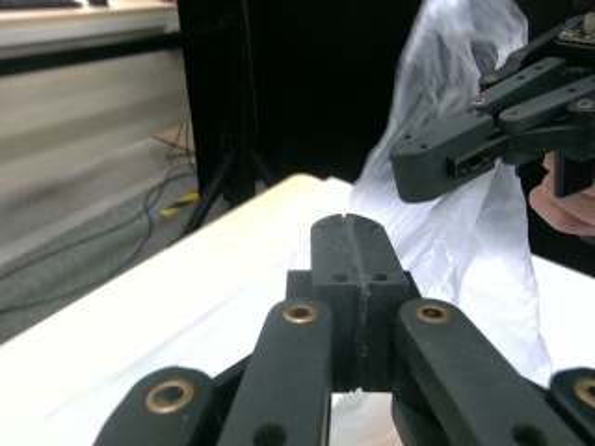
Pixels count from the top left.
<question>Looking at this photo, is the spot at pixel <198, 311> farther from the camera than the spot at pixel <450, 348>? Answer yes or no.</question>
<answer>yes</answer>
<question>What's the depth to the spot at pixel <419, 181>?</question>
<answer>approx. 16.6 cm</answer>
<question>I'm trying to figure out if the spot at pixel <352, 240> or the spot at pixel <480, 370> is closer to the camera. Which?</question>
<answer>the spot at pixel <480, 370></answer>
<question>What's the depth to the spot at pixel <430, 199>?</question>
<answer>approx. 16.8 cm</answer>
